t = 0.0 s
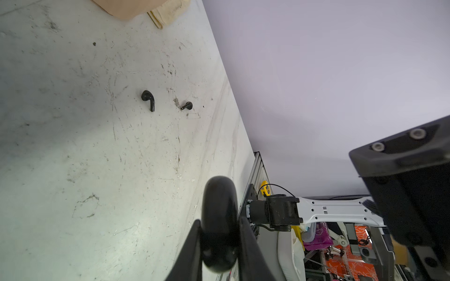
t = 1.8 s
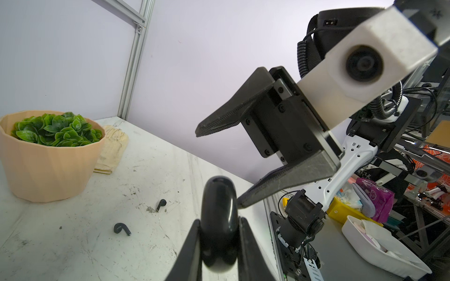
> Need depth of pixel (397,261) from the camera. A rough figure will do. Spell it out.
fifty-two centimetres
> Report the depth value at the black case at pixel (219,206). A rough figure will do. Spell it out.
eight centimetres
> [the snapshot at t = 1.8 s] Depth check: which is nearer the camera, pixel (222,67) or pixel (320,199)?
pixel (320,199)
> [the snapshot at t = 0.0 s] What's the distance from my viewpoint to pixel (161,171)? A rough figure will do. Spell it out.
twenty-six centimetres
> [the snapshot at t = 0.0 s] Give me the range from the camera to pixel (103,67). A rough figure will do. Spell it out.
twenty-one centimetres
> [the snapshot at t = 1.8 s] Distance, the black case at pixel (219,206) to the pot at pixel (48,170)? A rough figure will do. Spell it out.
thirty-three centimetres
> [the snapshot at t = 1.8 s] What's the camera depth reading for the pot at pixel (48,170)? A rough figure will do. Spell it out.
twenty-six centimetres
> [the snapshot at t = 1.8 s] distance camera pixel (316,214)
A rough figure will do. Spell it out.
thirty-eight centimetres
